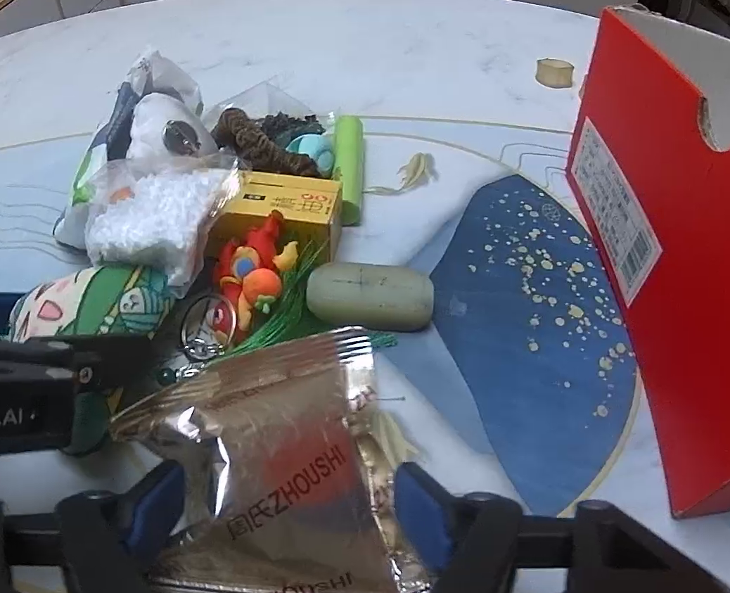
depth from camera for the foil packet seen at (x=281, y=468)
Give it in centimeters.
Around 13 cm.
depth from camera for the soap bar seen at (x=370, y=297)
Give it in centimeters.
Around 21 cm.
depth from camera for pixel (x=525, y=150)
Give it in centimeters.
Around 31 cm.
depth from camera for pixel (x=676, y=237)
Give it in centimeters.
Around 18 cm.
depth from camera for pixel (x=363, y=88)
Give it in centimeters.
Around 35 cm.
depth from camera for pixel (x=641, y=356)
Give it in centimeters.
Around 21 cm.
